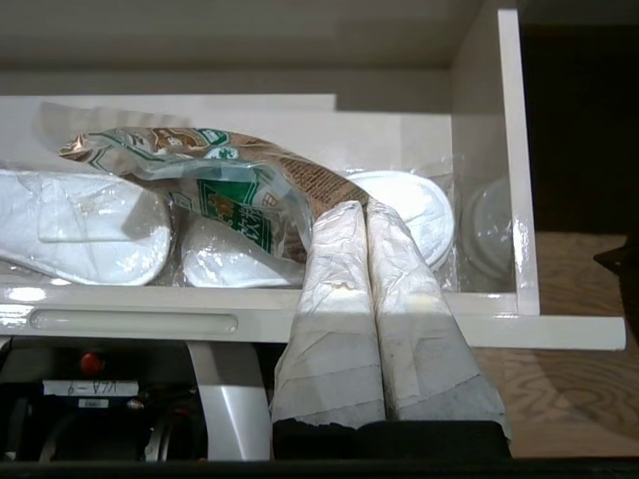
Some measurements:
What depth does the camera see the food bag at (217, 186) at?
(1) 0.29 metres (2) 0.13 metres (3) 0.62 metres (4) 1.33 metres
(1)

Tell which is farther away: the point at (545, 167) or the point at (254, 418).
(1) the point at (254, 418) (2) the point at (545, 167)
(2)

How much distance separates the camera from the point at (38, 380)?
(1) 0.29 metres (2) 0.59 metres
(2)

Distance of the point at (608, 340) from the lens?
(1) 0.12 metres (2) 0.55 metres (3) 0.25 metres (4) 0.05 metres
(3)

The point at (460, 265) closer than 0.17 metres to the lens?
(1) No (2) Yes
(1)

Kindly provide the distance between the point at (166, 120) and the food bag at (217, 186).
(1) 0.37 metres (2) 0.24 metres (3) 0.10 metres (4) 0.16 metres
(2)

